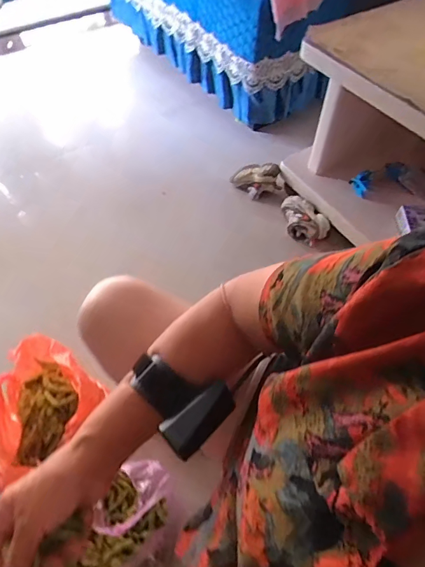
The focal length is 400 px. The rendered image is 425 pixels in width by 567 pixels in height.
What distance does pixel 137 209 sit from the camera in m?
1.257

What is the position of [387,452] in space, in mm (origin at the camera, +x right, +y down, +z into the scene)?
(87, 84, 199)

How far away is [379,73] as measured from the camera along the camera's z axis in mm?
768

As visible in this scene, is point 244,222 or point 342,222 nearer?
point 342,222

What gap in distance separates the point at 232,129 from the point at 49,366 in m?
0.973

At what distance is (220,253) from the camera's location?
123.1 centimetres

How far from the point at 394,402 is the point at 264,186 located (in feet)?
3.315

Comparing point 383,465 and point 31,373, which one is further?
point 31,373

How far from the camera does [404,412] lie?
0.650 ft

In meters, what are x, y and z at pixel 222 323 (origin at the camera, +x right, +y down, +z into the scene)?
(0.010, 0.037, 0.379)

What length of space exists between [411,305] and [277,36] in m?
1.124

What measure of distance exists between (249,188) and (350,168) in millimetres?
283

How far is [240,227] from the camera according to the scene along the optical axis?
117.7 cm

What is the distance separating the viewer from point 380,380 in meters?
0.222

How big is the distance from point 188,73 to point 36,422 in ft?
4.072

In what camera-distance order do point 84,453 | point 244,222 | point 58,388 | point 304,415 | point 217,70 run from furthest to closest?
1. point 217,70
2. point 244,222
3. point 58,388
4. point 84,453
5. point 304,415

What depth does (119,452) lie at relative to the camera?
360mm

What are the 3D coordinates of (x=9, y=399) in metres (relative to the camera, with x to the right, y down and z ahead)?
(-0.364, 0.207, 0.722)

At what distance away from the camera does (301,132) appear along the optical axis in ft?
4.464

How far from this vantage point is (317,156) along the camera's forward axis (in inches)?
42.47

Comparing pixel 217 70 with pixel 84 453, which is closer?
pixel 84 453

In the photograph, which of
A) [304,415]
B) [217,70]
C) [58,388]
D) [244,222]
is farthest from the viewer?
[217,70]

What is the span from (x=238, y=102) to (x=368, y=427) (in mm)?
1240
